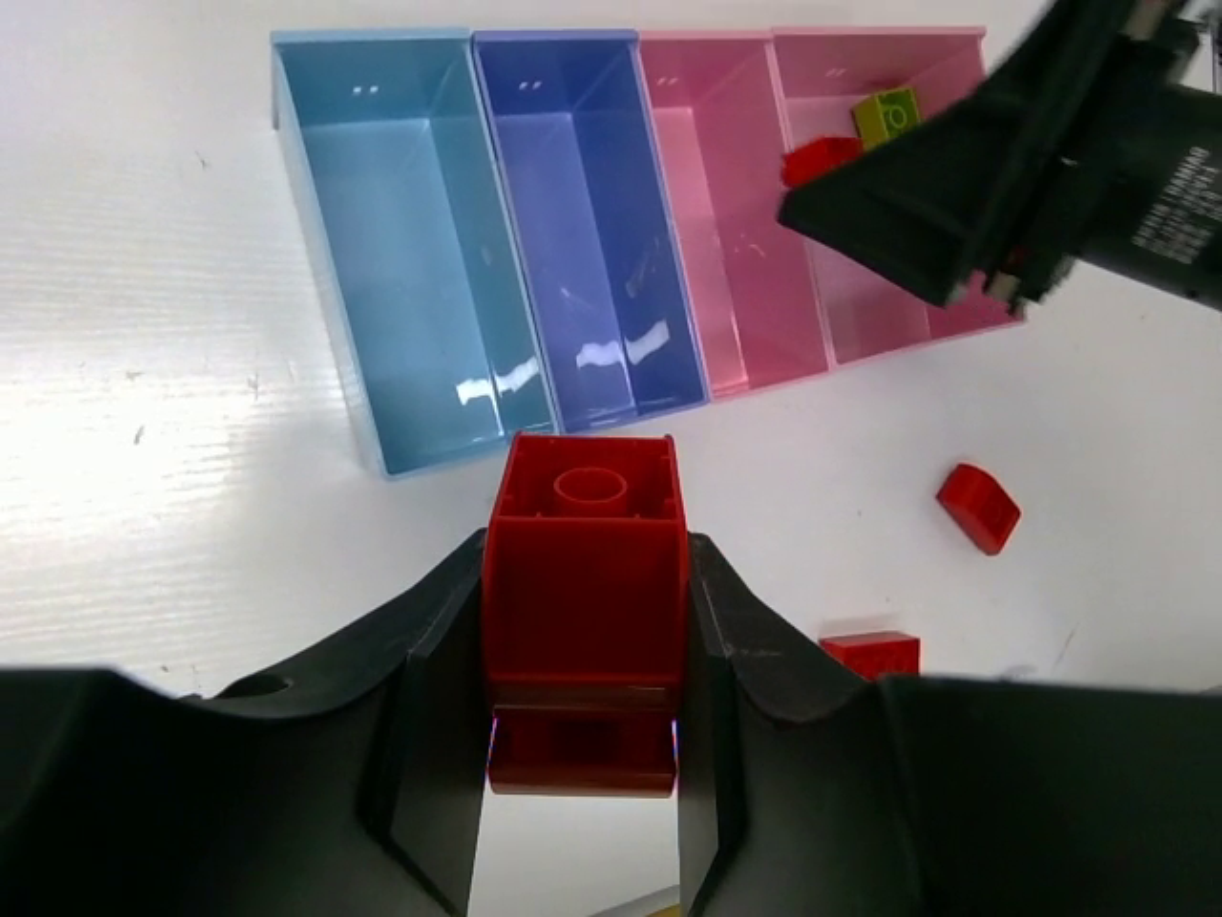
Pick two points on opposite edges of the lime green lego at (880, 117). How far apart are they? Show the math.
True size ~ 3.9 cm
Endpoints: (858, 128), (915, 102)
Apparent size = sqrt((915 - 858)**2 + (128 - 102)**2) = 63 px
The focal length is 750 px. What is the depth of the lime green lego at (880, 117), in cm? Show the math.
Distance from the camera = focal length * true size / apparent size = 750 * 3.9 / 63 = 46.4 cm
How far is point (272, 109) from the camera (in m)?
0.329
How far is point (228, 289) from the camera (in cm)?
32.4
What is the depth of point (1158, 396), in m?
0.602
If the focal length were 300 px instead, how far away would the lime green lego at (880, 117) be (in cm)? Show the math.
Distance from the camera = focal length * true size / apparent size = 300 * 3.9 / 63 = 18.6 cm
